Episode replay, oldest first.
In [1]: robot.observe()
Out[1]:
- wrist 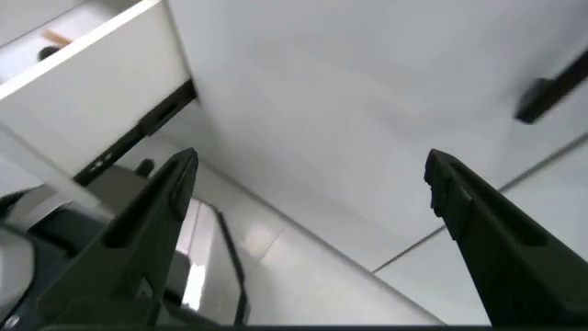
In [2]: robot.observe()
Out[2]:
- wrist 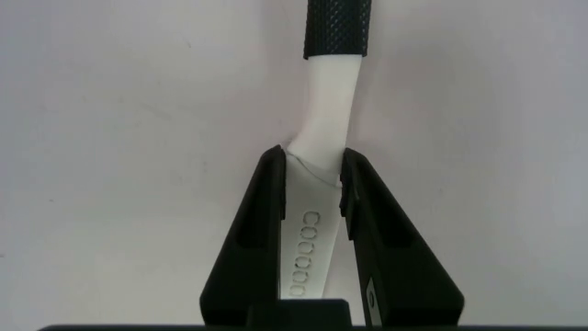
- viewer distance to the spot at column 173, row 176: 162mm
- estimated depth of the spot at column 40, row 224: 163mm
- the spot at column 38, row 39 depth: 143mm
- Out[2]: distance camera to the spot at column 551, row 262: 193mm
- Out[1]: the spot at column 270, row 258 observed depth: 651mm
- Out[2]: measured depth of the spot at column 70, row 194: 161mm
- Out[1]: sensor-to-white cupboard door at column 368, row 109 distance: 271mm
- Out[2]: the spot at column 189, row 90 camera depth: 153mm
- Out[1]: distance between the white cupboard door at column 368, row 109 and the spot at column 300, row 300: 482mm
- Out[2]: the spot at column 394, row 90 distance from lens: 160mm
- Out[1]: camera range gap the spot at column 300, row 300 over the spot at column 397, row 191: 290mm
